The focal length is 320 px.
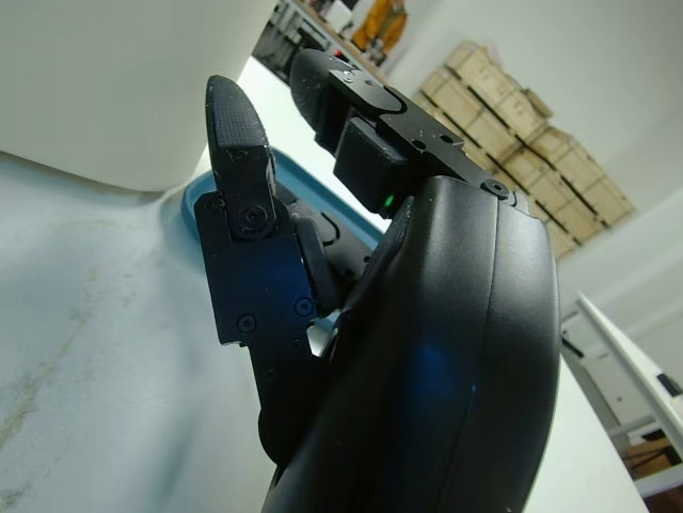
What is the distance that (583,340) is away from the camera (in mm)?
3447

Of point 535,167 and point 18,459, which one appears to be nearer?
point 18,459

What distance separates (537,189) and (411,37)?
77.37 inches

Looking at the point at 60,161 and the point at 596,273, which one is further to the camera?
the point at 596,273

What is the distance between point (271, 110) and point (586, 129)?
152.58 inches

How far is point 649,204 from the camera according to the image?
10.301ft

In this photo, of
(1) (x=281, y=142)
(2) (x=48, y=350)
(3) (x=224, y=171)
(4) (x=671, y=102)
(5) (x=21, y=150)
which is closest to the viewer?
(3) (x=224, y=171)

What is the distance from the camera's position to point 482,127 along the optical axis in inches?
119.67

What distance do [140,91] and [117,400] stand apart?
0.394ft

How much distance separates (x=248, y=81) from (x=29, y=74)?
14.26 inches

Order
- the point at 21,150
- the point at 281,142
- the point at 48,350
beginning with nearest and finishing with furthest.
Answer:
the point at 48,350
the point at 21,150
the point at 281,142

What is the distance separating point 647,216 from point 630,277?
25.21 inches

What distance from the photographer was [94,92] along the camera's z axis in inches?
5.09

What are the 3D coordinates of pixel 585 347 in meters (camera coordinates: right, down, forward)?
(2.766, 1.048, 3.441)

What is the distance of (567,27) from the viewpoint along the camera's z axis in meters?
2.866

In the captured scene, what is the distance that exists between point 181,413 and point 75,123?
12.6cm

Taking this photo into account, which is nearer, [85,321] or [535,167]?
[85,321]

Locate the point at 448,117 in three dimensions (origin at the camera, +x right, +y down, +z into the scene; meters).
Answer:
(1.148, -1.298, 3.102)

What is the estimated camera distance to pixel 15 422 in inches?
3.23

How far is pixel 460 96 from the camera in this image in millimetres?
3016

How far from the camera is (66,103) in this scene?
0.419 feet

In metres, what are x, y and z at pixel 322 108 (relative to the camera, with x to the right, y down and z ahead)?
(-0.002, -0.047, 0.106)

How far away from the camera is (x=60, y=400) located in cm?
9.2
